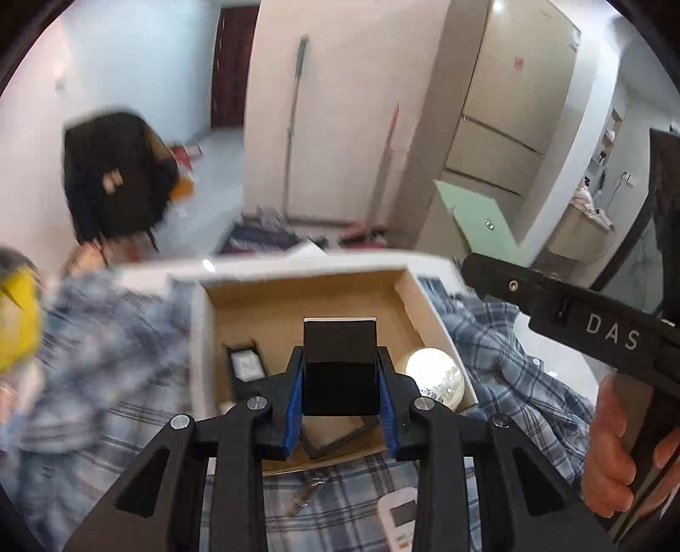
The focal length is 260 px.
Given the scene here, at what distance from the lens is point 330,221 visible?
1.65 m

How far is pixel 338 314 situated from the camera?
0.966ft

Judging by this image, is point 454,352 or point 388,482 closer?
point 388,482

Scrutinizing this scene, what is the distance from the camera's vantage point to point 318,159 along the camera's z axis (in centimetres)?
134.1

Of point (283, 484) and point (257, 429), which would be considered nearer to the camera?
point (257, 429)

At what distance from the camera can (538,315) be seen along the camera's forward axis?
0.07 meters

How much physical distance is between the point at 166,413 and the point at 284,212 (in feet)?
4.92

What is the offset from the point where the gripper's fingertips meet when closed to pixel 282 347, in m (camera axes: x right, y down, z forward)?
(-0.058, 0.027, 0.125)

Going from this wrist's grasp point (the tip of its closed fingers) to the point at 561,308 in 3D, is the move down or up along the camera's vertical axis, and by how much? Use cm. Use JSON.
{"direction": "up", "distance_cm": 2.8}

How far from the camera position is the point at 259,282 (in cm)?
26.4

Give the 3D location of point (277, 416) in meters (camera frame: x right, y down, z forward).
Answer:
(-0.019, 0.040, 0.072)

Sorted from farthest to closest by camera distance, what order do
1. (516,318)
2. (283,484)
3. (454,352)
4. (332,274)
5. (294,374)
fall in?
1. (516,318)
2. (332,274)
3. (454,352)
4. (283,484)
5. (294,374)

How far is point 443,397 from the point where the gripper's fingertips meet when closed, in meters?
0.13

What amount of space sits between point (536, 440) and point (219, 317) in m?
0.40

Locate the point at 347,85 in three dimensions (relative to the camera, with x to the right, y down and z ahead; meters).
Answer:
(0.035, -1.032, 1.046)

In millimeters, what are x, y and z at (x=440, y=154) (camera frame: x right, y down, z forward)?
(443, -585, 987)

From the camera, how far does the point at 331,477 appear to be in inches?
7.06

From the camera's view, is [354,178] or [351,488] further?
[354,178]

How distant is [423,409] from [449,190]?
0.15 m

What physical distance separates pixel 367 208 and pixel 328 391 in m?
1.60

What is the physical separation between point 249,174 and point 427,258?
4.296ft

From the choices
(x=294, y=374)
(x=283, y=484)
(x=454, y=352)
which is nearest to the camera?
(x=294, y=374)

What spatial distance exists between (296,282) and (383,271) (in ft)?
0.34

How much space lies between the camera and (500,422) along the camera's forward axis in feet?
0.20

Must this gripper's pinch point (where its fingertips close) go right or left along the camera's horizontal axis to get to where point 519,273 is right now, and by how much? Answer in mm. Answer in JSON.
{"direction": "right", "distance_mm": 81}

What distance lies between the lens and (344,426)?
0.21 m

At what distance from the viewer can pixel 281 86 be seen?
101.8cm
